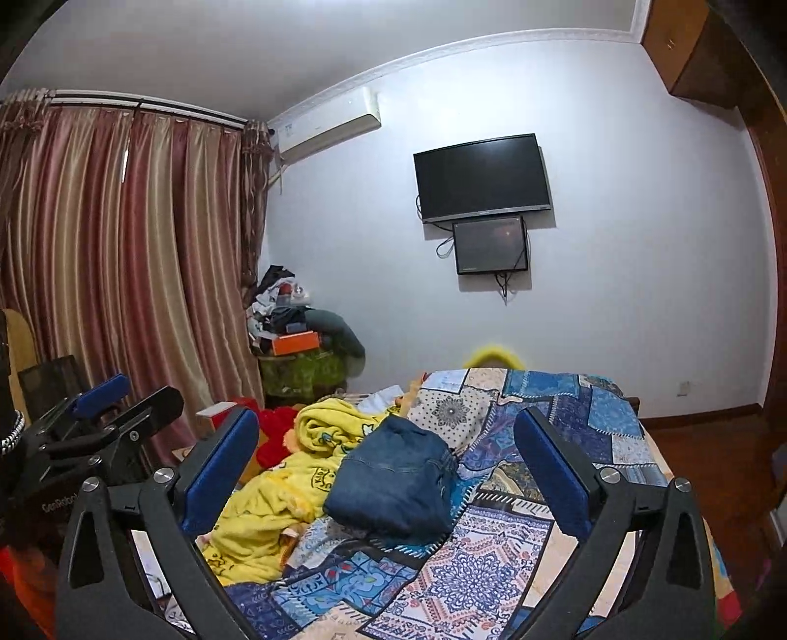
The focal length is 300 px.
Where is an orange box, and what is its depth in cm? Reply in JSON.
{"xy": [293, 343], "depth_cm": 167.5}
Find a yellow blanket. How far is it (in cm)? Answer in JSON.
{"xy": [288, 494], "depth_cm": 55.2}
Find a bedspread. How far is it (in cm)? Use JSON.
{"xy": [392, 587], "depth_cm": 31.9}
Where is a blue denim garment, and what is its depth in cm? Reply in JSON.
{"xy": [394, 483], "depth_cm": 50.6}
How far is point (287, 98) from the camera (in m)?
1.774
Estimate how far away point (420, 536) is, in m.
0.419
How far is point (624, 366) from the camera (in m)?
1.278
